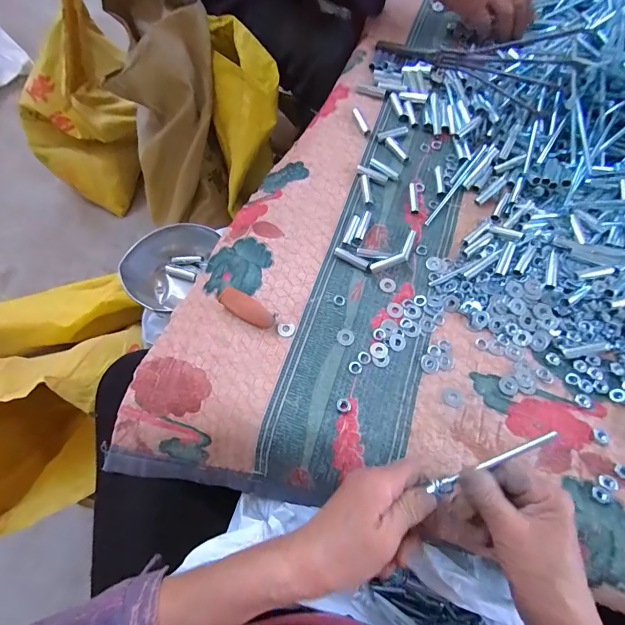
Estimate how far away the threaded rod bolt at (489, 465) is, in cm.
28.5
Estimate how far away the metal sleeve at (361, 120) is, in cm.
53.2
